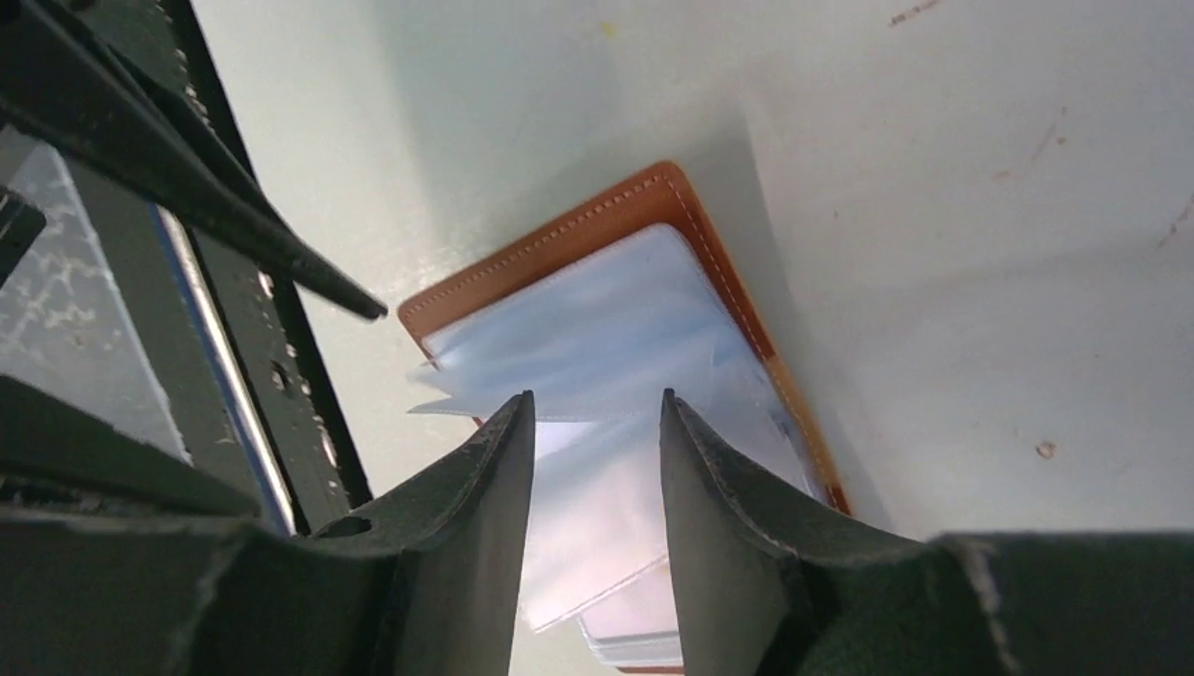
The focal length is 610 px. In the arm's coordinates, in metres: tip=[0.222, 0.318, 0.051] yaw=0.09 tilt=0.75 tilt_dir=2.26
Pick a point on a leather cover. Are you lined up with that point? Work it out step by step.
Leather cover: pixel (652, 197)
Spot straight below the gripper: (614, 392)
Offset right in the picture: about 0.006 m
Offset up in the picture: about 0.050 m
Picture right, in the arm's axes = (cos(yaw), sin(yaw)) = (cos(0.09), sin(0.09)) = (0.996, 0.090)
Picture up, in the arm's axes = (-sin(yaw), cos(yaw)) = (-0.090, 0.996)
Move = offset right * picture right + offset up * picture up = 0.006 * (0.996, 0.090) + 0.050 * (-0.090, 0.996) = (0.001, 0.050) m
Goal = tip + move = (0.222, 0.318) + (0.001, 0.050) = (0.223, 0.368) m
Distance to move = sqrt(0.001^2 + 0.050^2) = 0.050 m
Lined up (within 0.02 m)? 0.050 >= 0.02, so no
